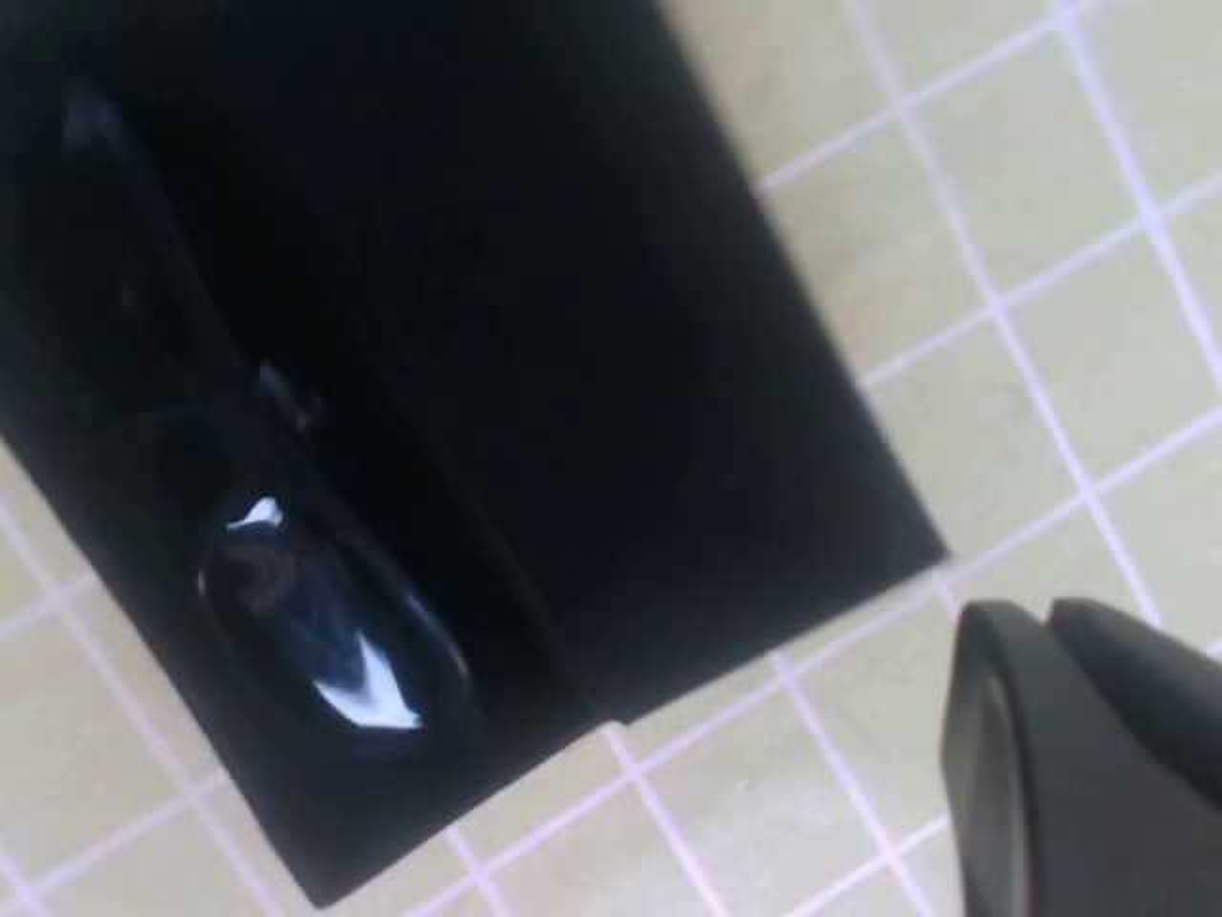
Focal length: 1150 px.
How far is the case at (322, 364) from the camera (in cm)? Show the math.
Real size ≈ 12.7 cm
Opposite edges: (56, 515), (724, 137)
Apparent size = √((724 - 56)² + (515 - 137)²) = 768 px
Distance = focal length · real size / apparent size = 1150 · 12.7 / 768 = 19.0 cm
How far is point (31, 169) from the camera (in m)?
0.182
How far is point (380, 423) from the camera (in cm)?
19.6
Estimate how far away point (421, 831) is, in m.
0.207
